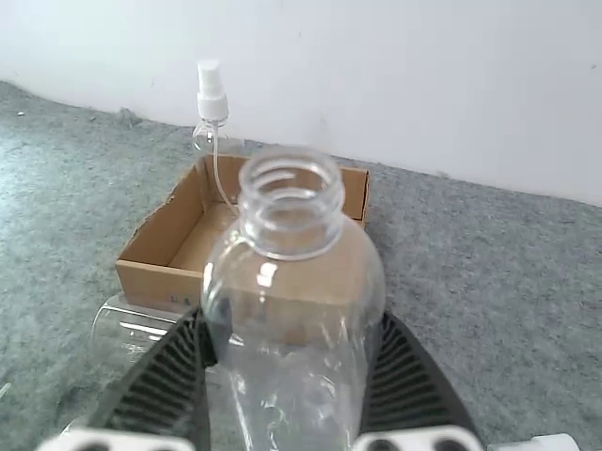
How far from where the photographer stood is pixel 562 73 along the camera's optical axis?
14.42 inches

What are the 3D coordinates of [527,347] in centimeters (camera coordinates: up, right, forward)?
(-7.9, 14.2, 27.8)

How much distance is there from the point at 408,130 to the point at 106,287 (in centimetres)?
31.8

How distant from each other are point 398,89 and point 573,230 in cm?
20.5

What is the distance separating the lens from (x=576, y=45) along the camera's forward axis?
0.35 m

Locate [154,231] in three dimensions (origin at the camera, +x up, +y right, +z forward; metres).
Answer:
(-0.004, -0.116, 0.319)

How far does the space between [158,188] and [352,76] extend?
0.22 meters

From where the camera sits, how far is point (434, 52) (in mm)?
393

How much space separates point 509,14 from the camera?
354 millimetres

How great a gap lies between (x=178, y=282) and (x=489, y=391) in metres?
0.21

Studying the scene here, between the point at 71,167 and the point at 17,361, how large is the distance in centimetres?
23.4

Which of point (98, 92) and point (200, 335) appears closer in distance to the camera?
point (200, 335)

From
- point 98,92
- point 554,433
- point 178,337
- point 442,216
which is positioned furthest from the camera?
point 98,92

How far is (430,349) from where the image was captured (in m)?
0.28

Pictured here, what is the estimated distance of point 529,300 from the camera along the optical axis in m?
0.31

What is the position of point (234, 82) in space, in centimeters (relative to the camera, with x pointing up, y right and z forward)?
(16.2, -8.4, 47.8)

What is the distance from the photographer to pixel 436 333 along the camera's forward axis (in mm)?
285

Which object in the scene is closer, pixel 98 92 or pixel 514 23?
pixel 514 23

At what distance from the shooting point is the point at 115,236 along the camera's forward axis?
358 millimetres

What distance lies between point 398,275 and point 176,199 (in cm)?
18.8

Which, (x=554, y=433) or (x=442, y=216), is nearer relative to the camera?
(x=554, y=433)

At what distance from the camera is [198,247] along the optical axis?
0.35 m

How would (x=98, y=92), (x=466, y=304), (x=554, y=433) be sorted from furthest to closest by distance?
(x=98, y=92)
(x=466, y=304)
(x=554, y=433)
